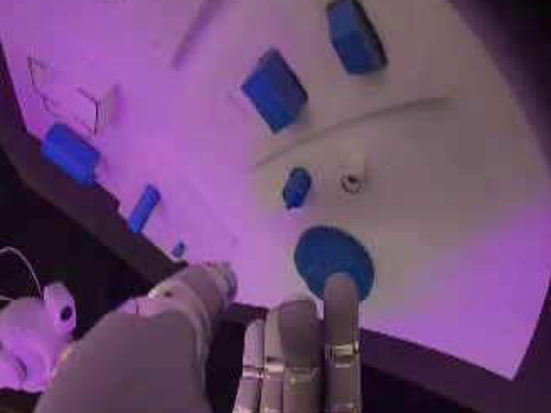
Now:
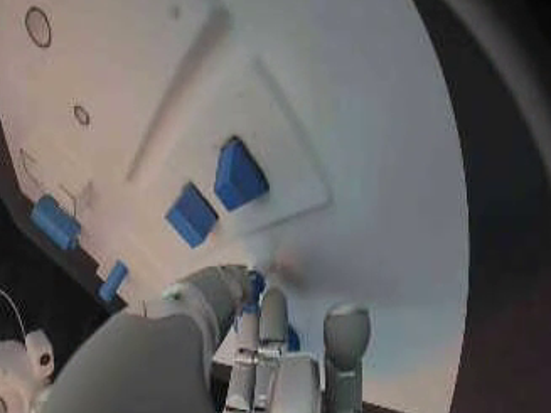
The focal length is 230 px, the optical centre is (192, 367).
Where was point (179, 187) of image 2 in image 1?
[255, 60]
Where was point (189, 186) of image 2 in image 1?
[273, 54]
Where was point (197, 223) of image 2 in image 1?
[286, 97]
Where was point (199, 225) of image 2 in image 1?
[288, 100]
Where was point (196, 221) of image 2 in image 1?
[284, 95]
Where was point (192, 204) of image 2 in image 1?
[278, 75]
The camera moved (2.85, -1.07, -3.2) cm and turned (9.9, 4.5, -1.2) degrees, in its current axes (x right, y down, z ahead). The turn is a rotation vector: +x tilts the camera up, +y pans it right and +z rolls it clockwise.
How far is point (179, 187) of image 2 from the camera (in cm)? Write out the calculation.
In image 1: (255, 60)
Lens distortion: too large to triangulate
Depth ≈ 11.1 cm
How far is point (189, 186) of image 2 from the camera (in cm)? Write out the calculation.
In image 1: (273, 54)
Lens distortion: too large to triangulate
Depth ≈ 10.2 cm
